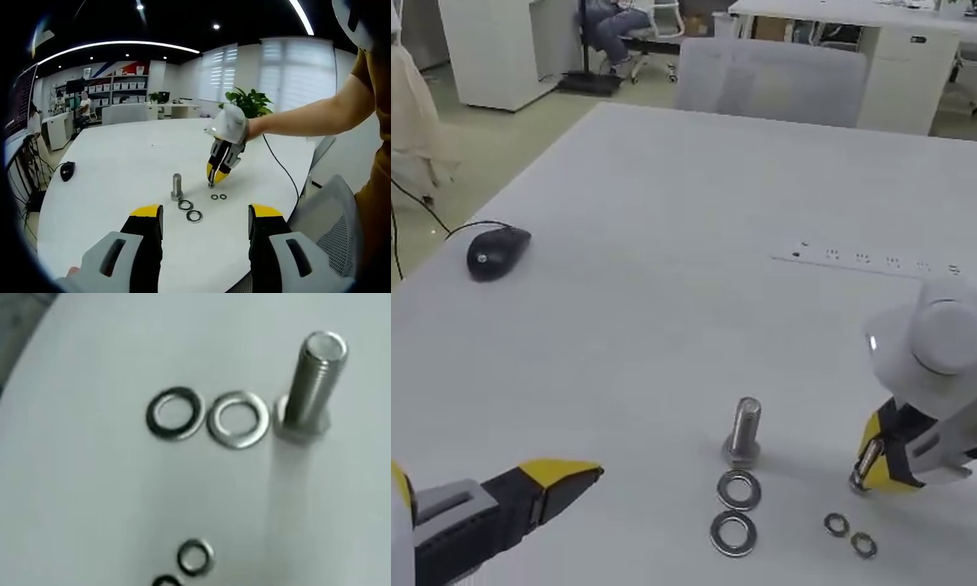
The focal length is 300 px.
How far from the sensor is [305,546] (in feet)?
0.431

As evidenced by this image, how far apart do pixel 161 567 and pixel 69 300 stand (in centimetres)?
25.5

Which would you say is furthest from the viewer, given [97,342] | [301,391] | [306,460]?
[97,342]

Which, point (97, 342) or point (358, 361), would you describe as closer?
point (358, 361)

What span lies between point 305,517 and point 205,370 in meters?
0.107

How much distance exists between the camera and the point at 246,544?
13.7cm

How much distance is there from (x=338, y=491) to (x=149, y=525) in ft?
0.330

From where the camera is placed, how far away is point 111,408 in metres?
0.184

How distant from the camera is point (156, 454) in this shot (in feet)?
0.542

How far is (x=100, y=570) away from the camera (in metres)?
0.143

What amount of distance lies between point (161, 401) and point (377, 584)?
159 mm

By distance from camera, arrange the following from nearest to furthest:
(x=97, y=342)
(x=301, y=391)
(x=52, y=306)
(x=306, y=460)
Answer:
(x=301, y=391) → (x=306, y=460) → (x=97, y=342) → (x=52, y=306)

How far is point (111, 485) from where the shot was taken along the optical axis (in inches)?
6.38

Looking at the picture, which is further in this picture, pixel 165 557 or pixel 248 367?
pixel 248 367

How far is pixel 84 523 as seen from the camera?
0.156 metres

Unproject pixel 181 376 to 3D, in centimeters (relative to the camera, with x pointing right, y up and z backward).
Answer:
(-1.0, 4.0, -18.5)

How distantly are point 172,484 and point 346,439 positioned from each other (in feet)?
0.325

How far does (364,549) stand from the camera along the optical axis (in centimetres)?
12.5

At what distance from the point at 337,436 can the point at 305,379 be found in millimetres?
55

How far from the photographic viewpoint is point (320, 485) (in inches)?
5.62

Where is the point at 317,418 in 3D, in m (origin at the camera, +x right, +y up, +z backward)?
(0.059, 0.011, -0.137)

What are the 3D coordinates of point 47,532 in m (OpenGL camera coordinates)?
(-0.093, -0.051, -0.158)
